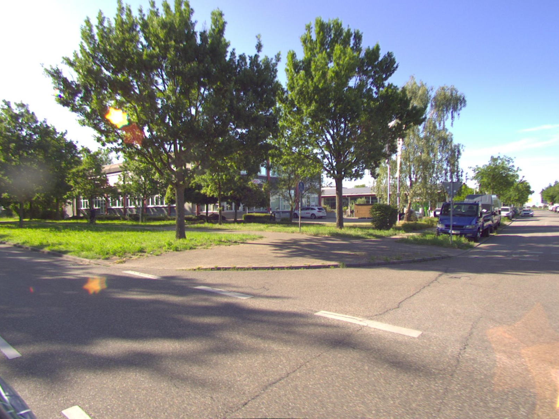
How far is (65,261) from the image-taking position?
1169cm

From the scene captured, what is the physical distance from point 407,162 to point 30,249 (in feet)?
90.8

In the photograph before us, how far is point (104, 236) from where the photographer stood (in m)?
21.0

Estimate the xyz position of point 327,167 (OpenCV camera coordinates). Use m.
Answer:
(3.03, -2.59, 22.30)

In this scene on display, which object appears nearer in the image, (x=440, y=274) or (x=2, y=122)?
(x=440, y=274)

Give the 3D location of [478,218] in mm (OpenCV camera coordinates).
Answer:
(10043, 438, 17797)

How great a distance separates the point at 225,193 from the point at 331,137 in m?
10.4

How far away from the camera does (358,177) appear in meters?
20.7

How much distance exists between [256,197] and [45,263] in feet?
64.1

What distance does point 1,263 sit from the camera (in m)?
11.2

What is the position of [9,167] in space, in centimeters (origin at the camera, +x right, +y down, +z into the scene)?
(-2179, -329, 2767)

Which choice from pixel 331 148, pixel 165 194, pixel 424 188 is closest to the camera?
pixel 331 148

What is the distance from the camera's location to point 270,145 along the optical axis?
15400 millimetres

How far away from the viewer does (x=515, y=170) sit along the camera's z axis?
115 ft

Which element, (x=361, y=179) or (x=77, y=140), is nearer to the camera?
(x=361, y=179)

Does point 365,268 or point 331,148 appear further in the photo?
point 331,148

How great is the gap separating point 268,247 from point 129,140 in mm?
7164

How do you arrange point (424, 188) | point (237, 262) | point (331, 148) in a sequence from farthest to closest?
point (424, 188), point (331, 148), point (237, 262)

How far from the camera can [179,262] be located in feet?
35.4

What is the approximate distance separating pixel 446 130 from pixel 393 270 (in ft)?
96.9

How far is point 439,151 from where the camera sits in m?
31.6

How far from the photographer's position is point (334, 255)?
38.7 ft

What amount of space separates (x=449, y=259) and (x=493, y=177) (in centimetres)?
2962
